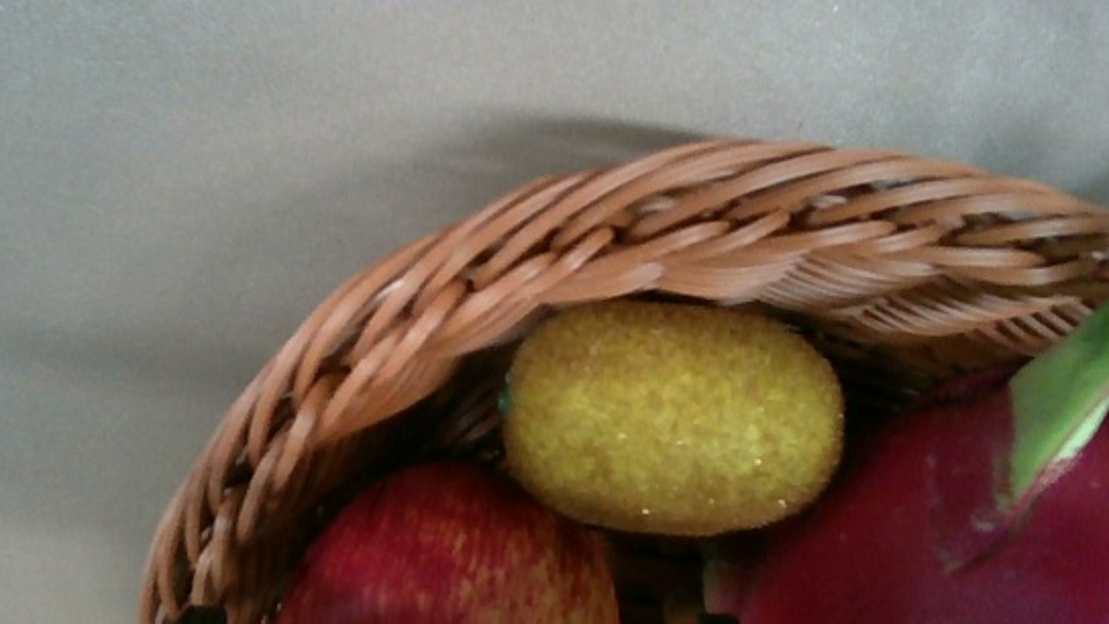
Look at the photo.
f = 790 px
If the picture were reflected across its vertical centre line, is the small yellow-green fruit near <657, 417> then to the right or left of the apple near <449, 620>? left
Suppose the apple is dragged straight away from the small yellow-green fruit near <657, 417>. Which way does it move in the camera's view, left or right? left
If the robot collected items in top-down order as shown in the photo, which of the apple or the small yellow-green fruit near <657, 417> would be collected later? the apple
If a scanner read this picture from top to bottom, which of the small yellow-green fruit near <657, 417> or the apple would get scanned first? the small yellow-green fruit
